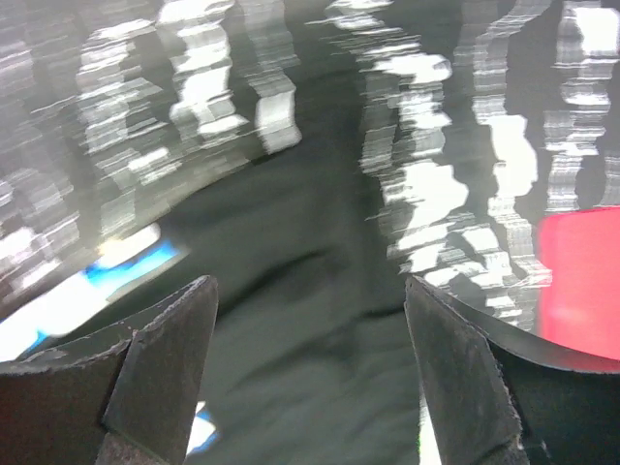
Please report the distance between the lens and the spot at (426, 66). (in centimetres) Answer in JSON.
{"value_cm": 23.0}

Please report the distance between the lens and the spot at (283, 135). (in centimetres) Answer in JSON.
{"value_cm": 24.5}

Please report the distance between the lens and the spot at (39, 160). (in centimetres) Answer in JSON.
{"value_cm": 25.7}

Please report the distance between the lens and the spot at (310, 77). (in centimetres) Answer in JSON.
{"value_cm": 23.4}

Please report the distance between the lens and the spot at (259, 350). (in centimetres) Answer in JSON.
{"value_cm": 29.3}

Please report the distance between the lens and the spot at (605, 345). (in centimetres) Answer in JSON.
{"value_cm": 27.7}

